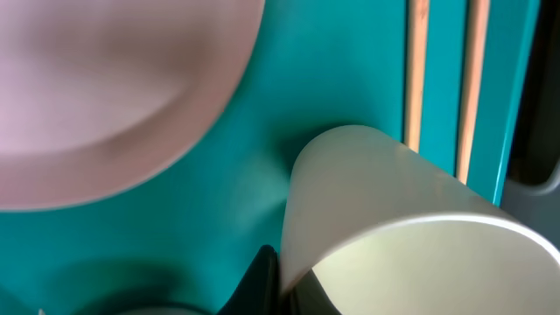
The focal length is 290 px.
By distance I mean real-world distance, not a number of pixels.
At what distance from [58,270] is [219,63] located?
0.488 ft

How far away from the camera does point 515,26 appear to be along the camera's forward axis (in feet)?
0.408

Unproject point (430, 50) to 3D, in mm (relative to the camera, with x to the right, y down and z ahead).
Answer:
(69, -50, 131)

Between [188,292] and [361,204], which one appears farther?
[188,292]

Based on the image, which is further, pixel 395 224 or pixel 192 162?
pixel 192 162

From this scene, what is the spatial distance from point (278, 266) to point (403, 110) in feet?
0.348

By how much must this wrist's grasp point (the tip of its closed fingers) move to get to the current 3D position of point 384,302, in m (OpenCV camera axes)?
(0.042, 0.023, 0.017)

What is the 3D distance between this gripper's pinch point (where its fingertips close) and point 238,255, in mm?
87

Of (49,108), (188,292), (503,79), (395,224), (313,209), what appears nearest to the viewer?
(395,224)

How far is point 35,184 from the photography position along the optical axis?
0.379ft

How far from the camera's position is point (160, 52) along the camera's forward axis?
0.112 meters

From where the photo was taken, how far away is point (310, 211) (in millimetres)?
83

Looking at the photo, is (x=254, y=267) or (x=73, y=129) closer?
(x=254, y=267)

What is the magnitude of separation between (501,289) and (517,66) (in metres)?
0.106

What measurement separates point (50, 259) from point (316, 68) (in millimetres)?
172

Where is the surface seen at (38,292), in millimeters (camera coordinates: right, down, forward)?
(-140, 77, 163)

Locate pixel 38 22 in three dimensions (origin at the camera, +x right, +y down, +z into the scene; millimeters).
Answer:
(-87, -49, 101)

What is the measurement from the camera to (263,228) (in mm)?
167

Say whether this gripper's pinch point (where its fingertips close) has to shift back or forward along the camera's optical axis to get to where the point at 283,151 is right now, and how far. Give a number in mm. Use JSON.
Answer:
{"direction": "forward", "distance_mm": 50}

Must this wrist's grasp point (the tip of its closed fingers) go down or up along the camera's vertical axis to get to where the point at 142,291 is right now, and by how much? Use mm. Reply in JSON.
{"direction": "down", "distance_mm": 49}

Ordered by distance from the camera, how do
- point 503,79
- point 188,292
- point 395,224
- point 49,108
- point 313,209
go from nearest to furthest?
point 395,224 → point 313,209 → point 49,108 → point 503,79 → point 188,292

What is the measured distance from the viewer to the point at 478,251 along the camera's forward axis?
9.0 centimetres

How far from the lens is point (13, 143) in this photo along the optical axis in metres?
0.117

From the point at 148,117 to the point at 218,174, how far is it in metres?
0.043

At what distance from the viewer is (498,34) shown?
5.01 inches

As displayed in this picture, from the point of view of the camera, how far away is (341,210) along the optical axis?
0.237 feet

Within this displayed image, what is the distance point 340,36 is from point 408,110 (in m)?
0.052
